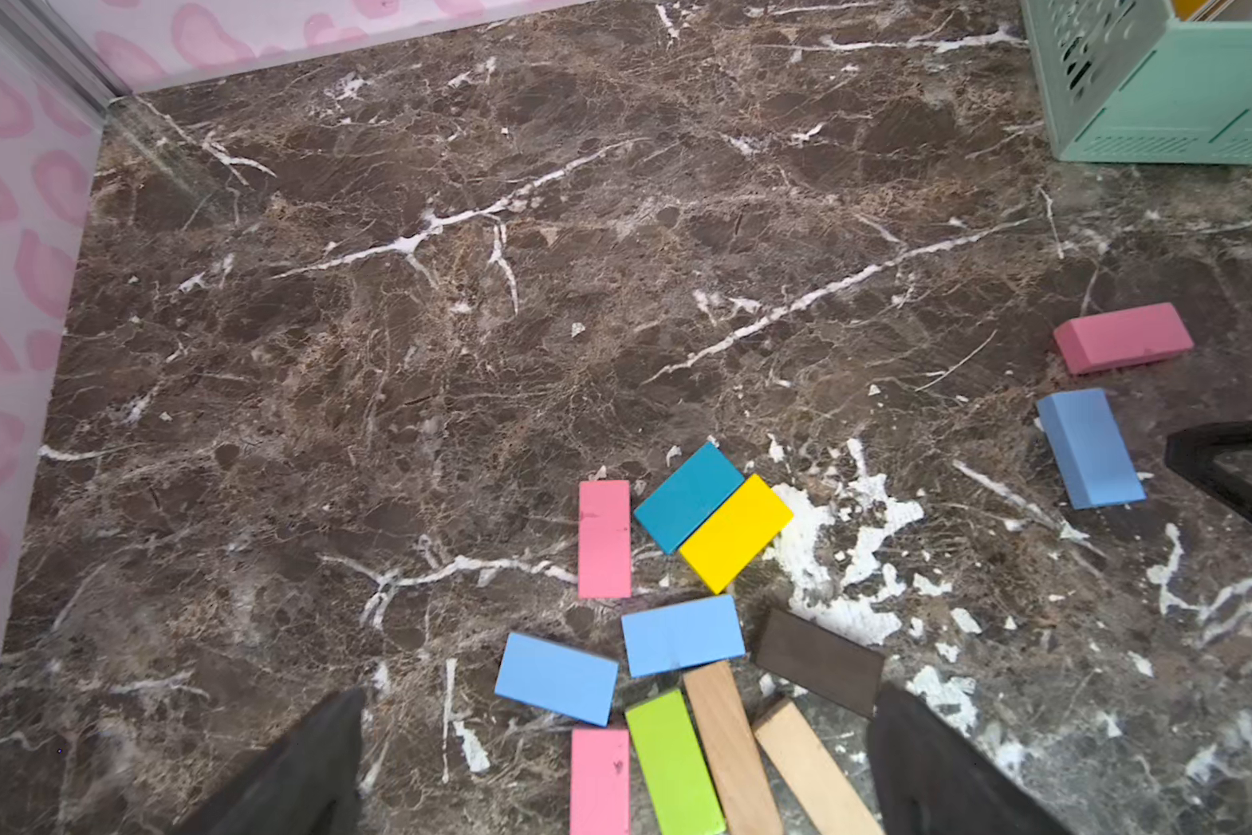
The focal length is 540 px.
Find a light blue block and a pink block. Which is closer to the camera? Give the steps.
Light blue block: pixel (677, 637), depth: about 27.9 cm
Pink block: pixel (1139, 334), depth: about 31.3 cm
Depths: 27.9 < 31.3
Answer: light blue block
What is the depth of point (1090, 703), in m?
0.27
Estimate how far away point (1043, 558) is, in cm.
29.2
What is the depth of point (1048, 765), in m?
0.26
